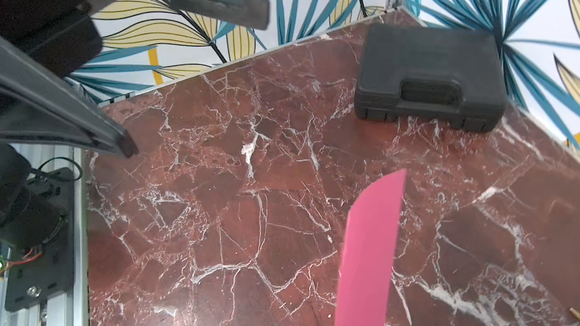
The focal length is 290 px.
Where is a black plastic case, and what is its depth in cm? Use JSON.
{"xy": [430, 72], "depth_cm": 47.2}
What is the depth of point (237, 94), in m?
0.559
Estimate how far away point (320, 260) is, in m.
0.386
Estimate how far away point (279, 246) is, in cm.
39.7
